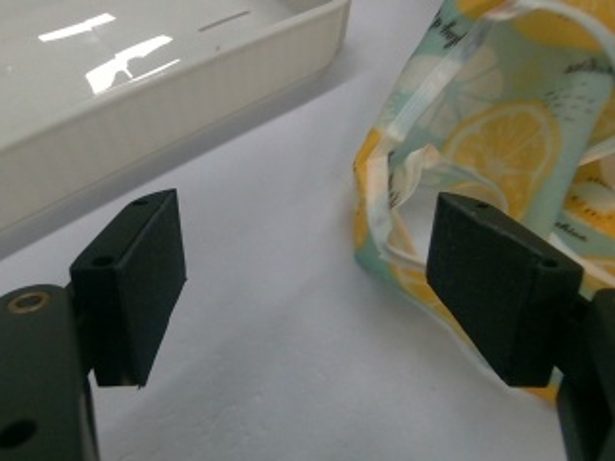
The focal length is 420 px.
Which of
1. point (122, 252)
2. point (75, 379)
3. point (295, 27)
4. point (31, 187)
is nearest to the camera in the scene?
point (75, 379)

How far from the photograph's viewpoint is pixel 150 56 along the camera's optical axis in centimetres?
22.2

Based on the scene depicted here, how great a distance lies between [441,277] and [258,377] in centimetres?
7.0

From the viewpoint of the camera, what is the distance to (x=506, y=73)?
0.15 meters

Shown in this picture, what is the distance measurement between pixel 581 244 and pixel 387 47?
14.5 cm

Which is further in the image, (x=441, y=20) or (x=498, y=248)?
(x=441, y=20)

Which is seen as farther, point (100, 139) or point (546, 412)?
point (100, 139)

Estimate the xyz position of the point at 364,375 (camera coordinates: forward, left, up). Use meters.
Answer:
(0.141, -0.019, -0.049)

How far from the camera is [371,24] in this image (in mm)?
252

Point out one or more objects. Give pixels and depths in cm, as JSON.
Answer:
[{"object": "cloth", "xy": [525, 145], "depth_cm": 15.2}, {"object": "tray", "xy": [160, 106], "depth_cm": 16.8}]

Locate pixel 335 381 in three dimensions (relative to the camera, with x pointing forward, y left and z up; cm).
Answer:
(13.9, -0.9, -5.0)

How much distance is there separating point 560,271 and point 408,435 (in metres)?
0.08

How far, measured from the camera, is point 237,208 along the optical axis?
0.17 meters

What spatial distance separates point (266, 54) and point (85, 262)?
14.3 centimetres

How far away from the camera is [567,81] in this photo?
0.14 meters

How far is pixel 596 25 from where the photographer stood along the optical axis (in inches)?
5.47

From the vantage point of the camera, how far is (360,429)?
0.13 meters

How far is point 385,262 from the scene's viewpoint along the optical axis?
0.14m
